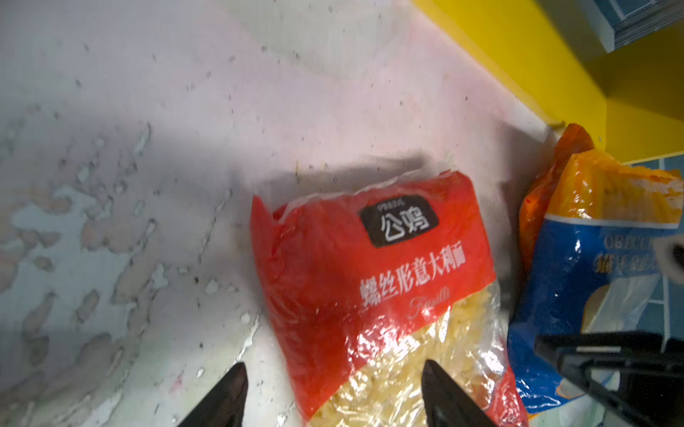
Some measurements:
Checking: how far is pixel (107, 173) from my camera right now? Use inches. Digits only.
4.5
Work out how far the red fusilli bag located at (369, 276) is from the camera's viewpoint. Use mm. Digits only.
124
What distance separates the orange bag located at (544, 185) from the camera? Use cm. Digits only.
24.9
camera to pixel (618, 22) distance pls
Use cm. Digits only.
49.3
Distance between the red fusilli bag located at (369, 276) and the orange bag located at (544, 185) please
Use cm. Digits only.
24.7
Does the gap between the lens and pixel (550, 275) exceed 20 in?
no
